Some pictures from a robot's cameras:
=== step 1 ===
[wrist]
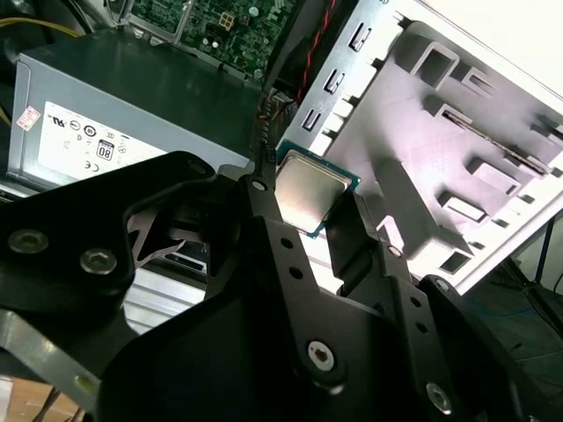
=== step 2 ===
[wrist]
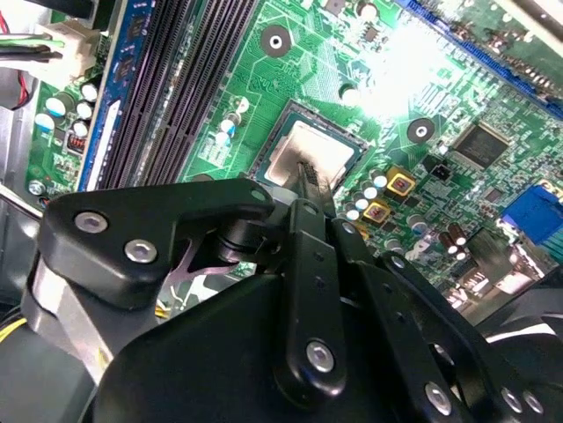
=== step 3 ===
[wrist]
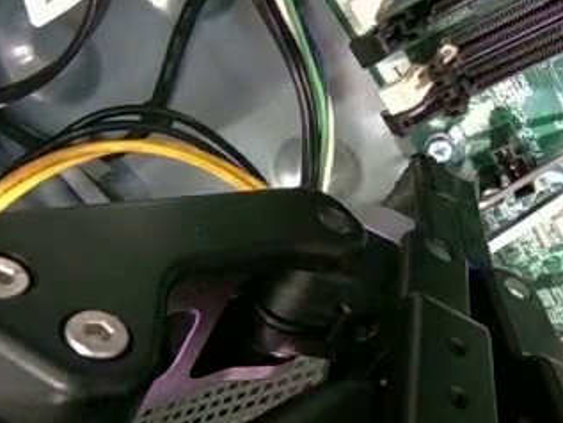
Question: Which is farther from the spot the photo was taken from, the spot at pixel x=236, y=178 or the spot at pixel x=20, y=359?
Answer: spot at pixel x=236, y=178

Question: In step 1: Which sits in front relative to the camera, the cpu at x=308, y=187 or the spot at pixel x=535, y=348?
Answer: cpu at x=308, y=187

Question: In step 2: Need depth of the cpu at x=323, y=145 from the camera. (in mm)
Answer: 159

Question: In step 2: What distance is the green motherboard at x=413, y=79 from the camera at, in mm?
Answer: 145

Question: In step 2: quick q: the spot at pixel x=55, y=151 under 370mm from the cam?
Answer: Yes

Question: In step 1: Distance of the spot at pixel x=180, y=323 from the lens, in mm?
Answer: 67

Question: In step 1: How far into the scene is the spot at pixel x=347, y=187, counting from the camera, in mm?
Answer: 150

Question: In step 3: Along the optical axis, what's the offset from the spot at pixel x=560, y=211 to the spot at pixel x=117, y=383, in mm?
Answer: -109

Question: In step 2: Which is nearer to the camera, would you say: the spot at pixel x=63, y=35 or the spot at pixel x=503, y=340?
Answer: spot at pixel x=63, y=35

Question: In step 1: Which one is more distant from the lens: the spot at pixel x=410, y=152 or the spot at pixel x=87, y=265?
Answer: spot at pixel x=410, y=152

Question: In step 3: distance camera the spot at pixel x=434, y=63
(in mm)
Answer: 155

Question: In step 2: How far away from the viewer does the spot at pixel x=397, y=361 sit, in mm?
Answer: 73

